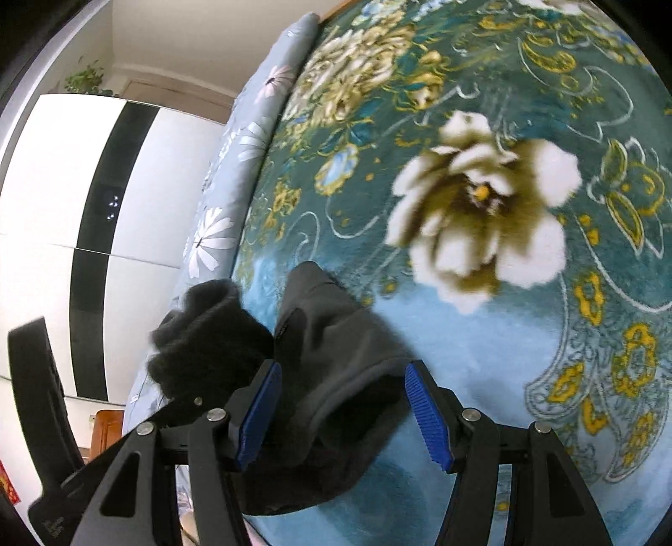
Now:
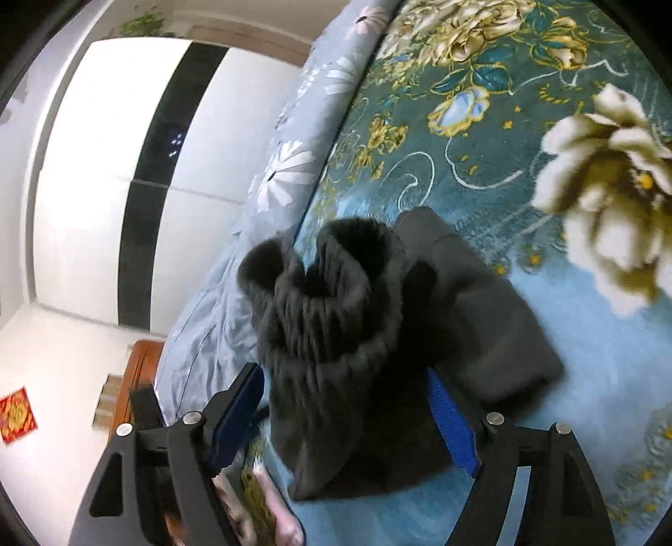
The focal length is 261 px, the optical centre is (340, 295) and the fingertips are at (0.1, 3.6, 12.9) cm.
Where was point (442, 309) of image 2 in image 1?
[318, 341]
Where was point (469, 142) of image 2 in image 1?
[343, 198]
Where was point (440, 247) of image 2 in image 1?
[314, 294]
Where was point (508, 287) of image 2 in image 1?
[366, 314]
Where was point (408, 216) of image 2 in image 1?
[295, 272]
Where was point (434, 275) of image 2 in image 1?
[305, 317]
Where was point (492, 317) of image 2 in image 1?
[352, 340]
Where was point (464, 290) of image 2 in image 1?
[329, 324]
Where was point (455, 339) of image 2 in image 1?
[329, 362]
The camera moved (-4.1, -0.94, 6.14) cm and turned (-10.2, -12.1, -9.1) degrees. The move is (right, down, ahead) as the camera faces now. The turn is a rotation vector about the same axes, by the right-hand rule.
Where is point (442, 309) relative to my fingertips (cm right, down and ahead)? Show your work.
Same point in image 1: (318, 341)
Lens distortion: too large to triangulate
Depth by eye ≈ 15.2 cm
Right of the camera ≈ 6.3 cm
Down from the camera ≈ 0.9 cm
From the fingertips = (right, down, depth) - fingertips = (6.3, 0.9, 15.2) - (0.1, 3.6, 12.9) = (6.2, -2.7, 2.3) cm
Between the fingers? no
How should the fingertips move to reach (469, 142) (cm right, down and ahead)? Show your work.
Same point in image 1: (343, 198)
Lens distortion: too large to triangulate
Depth by eye ≈ 19.3 cm
Right of the camera ≈ 12.2 cm
Down from the camera ≈ -14.5 cm
From the fingertips = (right, down, depth) - fingertips = (12.2, -14.5, 19.3) - (0.1, 3.6, 12.9) = (12.1, -18.1, 6.4) cm
Between the fingers? no
